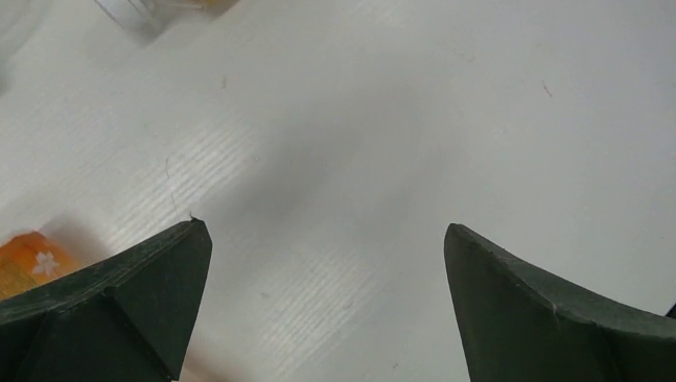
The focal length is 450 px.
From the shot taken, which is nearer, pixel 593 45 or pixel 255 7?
pixel 255 7

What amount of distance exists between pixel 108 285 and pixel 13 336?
2.8 cm

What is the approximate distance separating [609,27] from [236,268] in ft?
1.140

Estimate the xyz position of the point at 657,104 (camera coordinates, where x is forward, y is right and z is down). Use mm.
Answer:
(372, 267, -72)

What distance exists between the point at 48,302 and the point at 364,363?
0.898ft

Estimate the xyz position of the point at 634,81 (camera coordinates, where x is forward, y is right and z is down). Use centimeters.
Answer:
(36.7, 24.5, -9.0)

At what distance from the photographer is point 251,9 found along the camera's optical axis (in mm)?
303

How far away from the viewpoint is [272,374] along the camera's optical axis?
311 millimetres

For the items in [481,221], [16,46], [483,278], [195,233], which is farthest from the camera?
[481,221]

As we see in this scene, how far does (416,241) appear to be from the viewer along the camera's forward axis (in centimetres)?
33.0

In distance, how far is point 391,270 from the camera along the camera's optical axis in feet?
1.072

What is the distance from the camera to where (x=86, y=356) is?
0.079 metres

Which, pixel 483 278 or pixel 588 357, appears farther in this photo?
pixel 483 278

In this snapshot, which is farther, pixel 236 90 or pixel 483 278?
pixel 236 90

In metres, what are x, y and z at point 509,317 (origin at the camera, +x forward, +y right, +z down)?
(0.092, 0.035, 0.026)

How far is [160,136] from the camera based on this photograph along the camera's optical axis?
293 millimetres

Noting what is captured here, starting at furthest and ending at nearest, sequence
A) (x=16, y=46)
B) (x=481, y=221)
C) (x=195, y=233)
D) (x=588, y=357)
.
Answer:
(x=481, y=221) → (x=16, y=46) → (x=195, y=233) → (x=588, y=357)

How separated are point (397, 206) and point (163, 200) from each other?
0.160 metres

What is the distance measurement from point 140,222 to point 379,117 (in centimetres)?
17.6

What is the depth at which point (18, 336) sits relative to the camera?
6.3cm

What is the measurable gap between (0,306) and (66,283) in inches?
0.51

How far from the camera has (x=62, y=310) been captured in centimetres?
7.6

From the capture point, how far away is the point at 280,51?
1.010ft
